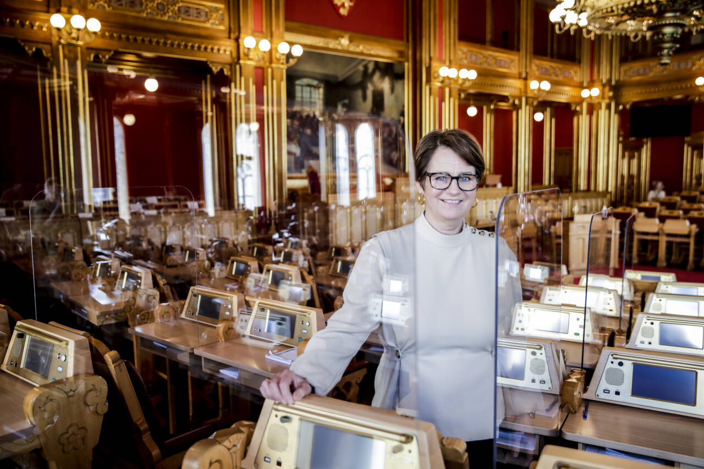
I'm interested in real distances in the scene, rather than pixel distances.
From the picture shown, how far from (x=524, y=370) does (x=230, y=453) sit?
98 cm

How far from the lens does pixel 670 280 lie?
4.14m

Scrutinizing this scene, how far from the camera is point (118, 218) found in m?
5.81

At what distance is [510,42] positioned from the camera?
12.7 m

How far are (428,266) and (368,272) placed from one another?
0.17 m

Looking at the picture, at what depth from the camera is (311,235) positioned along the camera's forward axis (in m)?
8.34

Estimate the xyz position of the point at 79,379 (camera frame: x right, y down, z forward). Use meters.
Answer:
(-1.06, 0.56, 2.01)

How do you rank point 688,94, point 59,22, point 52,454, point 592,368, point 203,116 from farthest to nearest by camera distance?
point 688,94, point 203,116, point 59,22, point 592,368, point 52,454

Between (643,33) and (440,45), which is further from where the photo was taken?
(440,45)

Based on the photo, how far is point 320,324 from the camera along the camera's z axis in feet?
9.16

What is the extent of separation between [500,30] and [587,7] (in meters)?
6.73

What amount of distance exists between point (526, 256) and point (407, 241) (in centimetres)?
77

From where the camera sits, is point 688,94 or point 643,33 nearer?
point 643,33

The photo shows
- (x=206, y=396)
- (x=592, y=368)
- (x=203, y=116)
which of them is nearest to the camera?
(x=592, y=368)

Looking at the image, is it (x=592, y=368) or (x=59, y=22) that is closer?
(x=592, y=368)

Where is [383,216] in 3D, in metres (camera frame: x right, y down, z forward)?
(0.30, -0.18, 5.01)

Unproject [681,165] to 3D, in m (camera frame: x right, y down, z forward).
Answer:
(8.79, -1.85, 13.87)

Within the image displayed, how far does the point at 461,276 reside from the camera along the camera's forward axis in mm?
1386

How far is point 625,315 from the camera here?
11.7 feet

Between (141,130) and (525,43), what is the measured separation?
893cm

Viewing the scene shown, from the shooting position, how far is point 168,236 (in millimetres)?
6176

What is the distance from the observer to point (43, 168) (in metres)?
7.39

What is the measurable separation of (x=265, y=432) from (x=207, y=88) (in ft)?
31.4
